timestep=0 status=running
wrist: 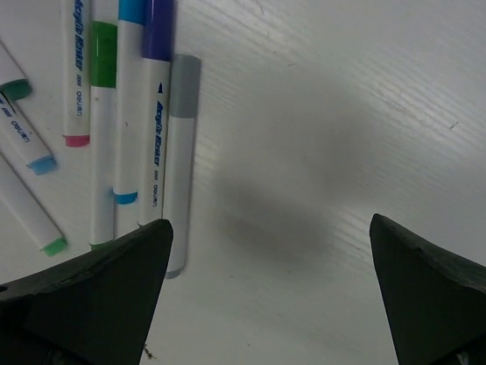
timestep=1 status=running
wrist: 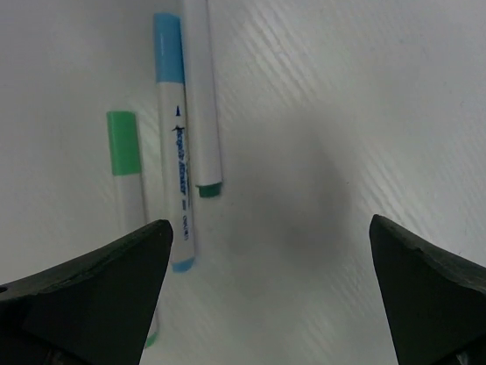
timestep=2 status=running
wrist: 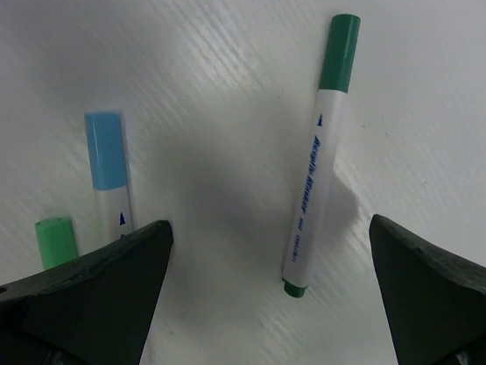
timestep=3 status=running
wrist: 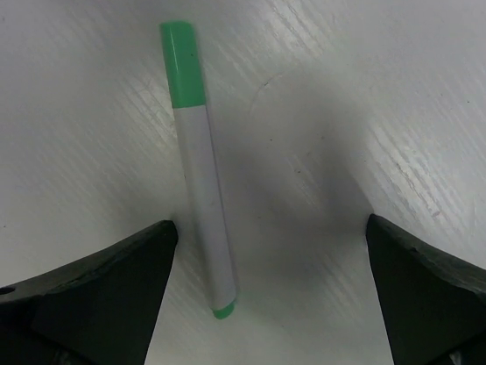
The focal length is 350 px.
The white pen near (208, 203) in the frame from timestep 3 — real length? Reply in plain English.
It measures roughly 4.9 inches.
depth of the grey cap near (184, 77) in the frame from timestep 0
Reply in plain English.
Approximately 6.9 inches.
